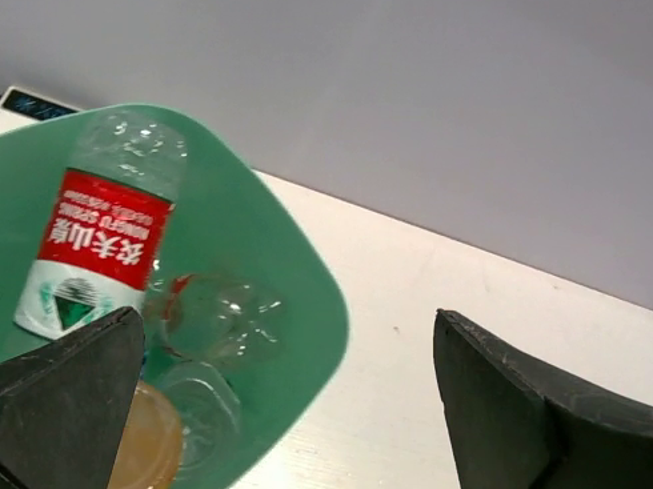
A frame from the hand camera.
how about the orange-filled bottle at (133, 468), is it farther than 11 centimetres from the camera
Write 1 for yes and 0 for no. 1
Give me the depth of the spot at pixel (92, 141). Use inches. Around 10.9 inches.
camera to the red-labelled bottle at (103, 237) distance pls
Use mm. Depth: 264 millimetres.
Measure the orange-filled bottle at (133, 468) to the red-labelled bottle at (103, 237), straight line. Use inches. Close to 4.5 inches.
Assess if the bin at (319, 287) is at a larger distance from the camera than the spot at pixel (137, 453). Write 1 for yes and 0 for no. 1
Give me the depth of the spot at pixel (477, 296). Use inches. It's about 28.1 inches away.
